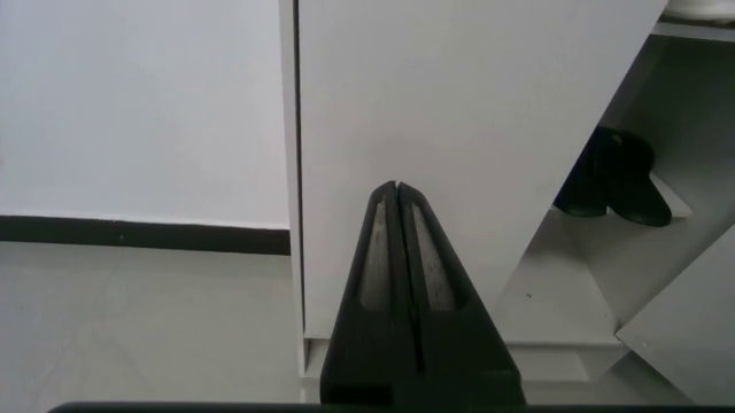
(1) Depth-wise, which is further back, pixel (218,176) or pixel (337,65)?
Solution: Pixel (218,176).
(2) For this image, determine the depth of pixel (122,350). I need it in cm.
Solution: 53.0 centimeters.
(3) Kindly provide the distance between pixel (122,350) and pixel (447,45). I need it in cm.
Solution: 57.9 centimeters.
(4) Depth of pixel (447,45) from the viewer, in cm?
Solution: 21.7 centimeters.
(5) Give an estimate of the distance between pixel (195,343) and pixel (216,49). I need it in cm.
Solution: 40.1 centimeters.
